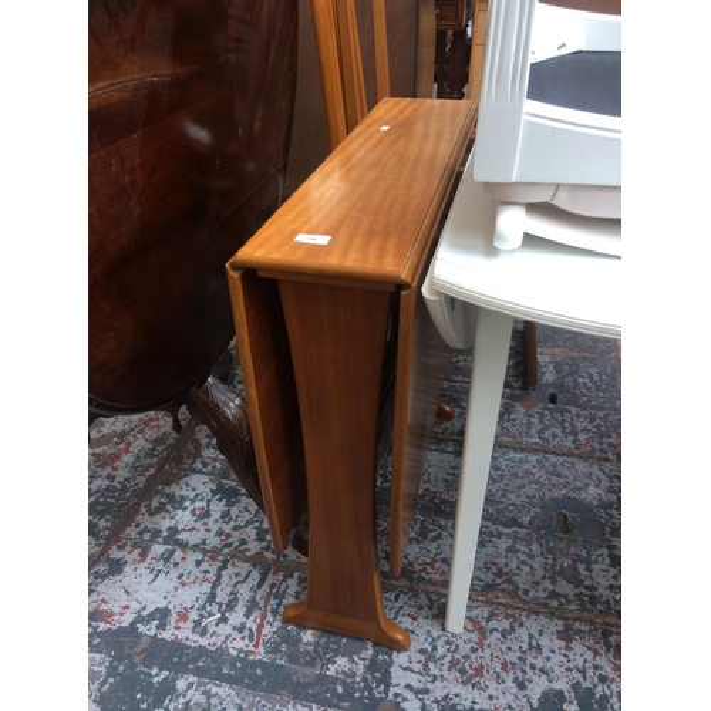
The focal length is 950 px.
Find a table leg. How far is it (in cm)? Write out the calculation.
Location: (341, 454)
Edges: (333, 286), (353, 636)
Size in pixels = sqrt((353 - 333)**2 + (636 - 286)**2) = 351 px
Real size ~ 67.3 cm
Distance from the camera = focal length * real size / size in pixels = 950 * 67.3 / 351 = 182.2 cm
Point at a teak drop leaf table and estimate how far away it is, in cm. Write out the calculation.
Location: (347, 350)
Edges: (317, 627), (386, 98)
Size in pixels = sqrt((386 - 317)**2 + (627 - 98)**2) = 533 px
Real size ~ 101.1 cm
Distance from the camera = focal length * real size / size in pixels = 950 * 101.1 / 533 = 180.2 cm
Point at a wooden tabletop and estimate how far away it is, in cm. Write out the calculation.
Location: (369, 198)
Edges: (266, 275), (474, 104)
Size in pixels = sqrt((474 - 266)**2 + (275 - 104)**2) = 269 px
Real size ~ 50.7 cm
Distance from the camera = focal length * real size / size in pixels = 950 * 50.7 / 269 = 179.1 cm
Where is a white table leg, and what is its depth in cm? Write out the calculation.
Location: (477, 454)
Edges: (454, 630), (496, 312)
Size in pixels = sqrt((496 - 454)**2 + (630 - 312)**2) = 321 px
Real size ~ 60.9 cm
Distance from the camera = focal length * real size / size in pixels = 950 * 60.9 / 321 = 180.2 cm
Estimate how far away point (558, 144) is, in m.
1.410
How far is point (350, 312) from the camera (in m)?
1.662
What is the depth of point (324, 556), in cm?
202.1
